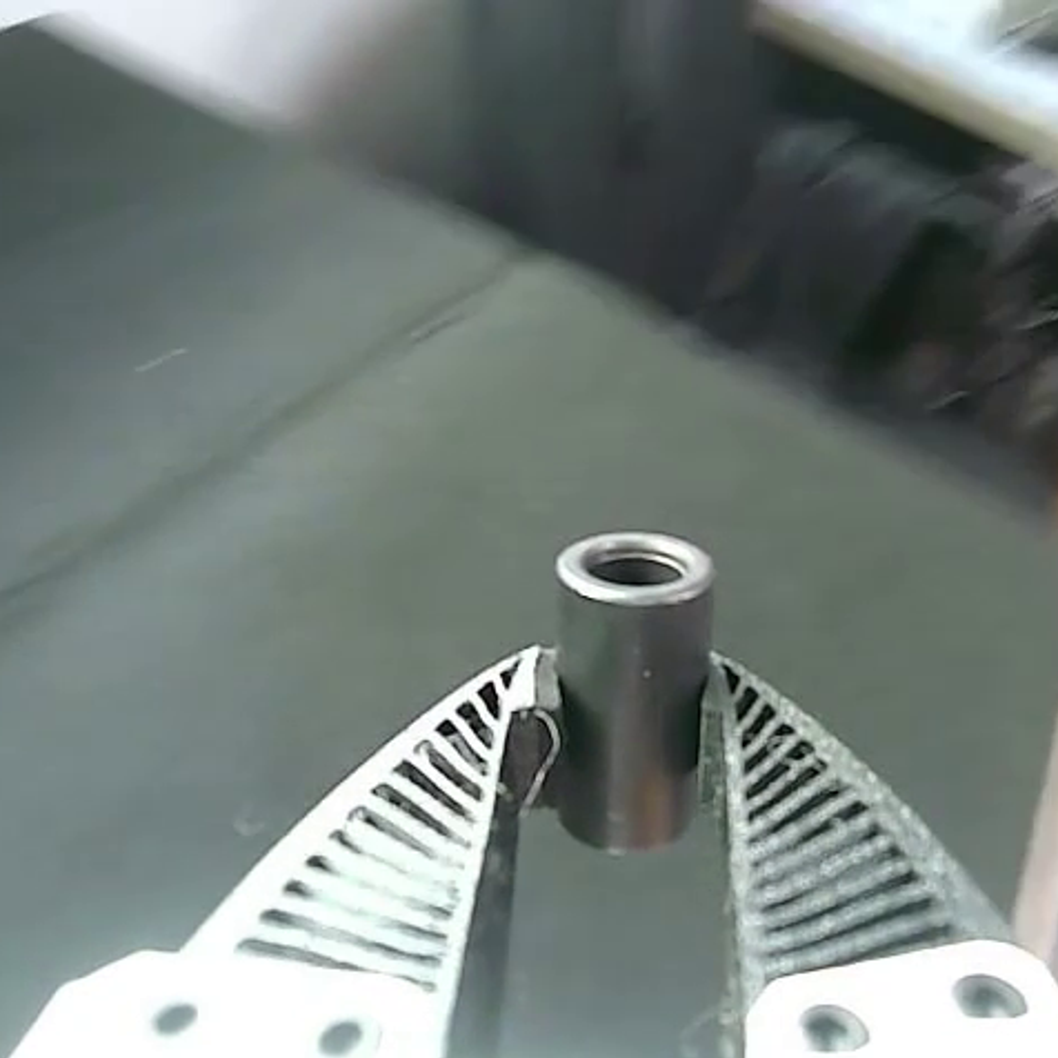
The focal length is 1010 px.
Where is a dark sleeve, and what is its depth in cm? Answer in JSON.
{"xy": [634, 612], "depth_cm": 11.8}
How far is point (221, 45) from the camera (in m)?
0.59
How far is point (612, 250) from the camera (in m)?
0.83
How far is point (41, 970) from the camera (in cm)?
23.0
